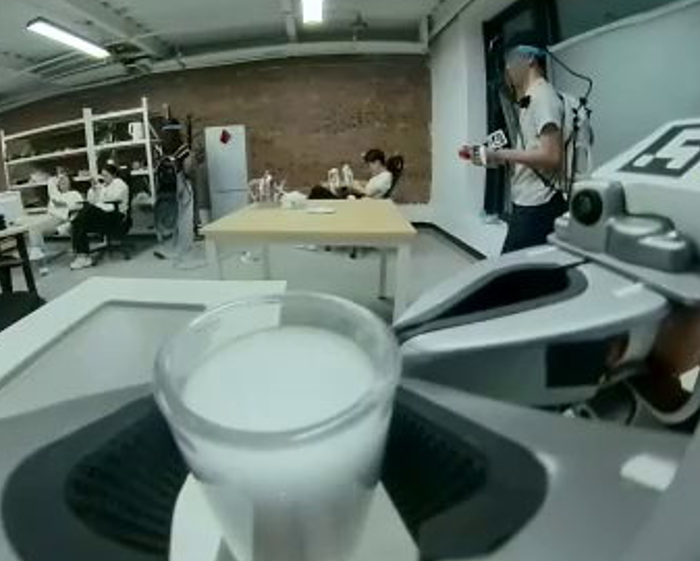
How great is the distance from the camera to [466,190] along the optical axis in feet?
10.464

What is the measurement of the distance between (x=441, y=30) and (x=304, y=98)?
187.6 cm

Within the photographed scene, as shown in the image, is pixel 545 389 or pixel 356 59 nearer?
pixel 545 389

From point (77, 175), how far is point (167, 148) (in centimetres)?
157.4

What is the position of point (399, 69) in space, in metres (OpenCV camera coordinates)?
(0.741, -2.658, 3.518)

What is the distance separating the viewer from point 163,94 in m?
3.236

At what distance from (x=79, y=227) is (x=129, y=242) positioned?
35.50 inches

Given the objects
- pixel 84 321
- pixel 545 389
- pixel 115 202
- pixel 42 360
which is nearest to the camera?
pixel 545 389

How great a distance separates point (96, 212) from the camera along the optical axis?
2498mm

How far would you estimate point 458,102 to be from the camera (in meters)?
3.047

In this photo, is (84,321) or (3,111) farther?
(3,111)

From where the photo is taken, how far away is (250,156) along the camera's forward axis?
3730 mm

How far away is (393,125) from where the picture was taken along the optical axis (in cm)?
377.6

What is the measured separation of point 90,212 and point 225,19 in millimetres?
2633

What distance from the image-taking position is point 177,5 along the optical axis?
2.043 m

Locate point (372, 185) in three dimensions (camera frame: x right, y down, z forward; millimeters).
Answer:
(233, -882, 2887)

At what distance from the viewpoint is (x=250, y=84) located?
11.056 ft
